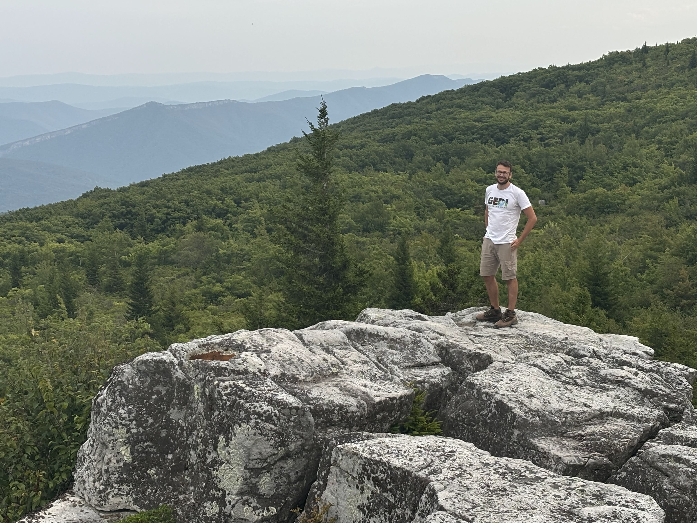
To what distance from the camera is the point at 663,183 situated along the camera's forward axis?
41.3m

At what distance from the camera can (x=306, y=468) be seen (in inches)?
226

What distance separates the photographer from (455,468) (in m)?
5.04

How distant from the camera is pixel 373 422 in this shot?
623 centimetres

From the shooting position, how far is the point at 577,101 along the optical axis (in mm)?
67688

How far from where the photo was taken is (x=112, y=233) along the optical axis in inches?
1951

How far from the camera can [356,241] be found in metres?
40.6

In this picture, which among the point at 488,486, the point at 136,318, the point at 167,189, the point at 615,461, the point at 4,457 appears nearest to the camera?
the point at 488,486

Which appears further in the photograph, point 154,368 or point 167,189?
point 167,189

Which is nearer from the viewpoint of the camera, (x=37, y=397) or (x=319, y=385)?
(x=319, y=385)

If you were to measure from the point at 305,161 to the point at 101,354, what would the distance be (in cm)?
1362

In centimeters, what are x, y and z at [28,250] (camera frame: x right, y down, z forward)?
(-2533, -90, 4431)

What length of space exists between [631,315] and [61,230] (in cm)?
4804

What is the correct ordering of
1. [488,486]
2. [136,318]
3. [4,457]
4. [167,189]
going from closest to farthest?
[488,486] → [4,457] → [136,318] → [167,189]

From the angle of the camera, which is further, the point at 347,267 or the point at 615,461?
the point at 347,267

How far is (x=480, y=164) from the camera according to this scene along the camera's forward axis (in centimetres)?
5612

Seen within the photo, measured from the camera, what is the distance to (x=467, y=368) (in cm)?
771

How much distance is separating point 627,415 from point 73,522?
6.21 m

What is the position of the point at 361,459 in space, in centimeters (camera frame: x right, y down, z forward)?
(12, 185, 522)

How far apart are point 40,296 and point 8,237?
19.9 m

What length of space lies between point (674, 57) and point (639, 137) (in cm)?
2600

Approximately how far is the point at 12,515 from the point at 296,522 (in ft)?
11.2

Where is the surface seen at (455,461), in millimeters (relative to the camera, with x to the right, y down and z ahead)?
(988, 1851, 5168)
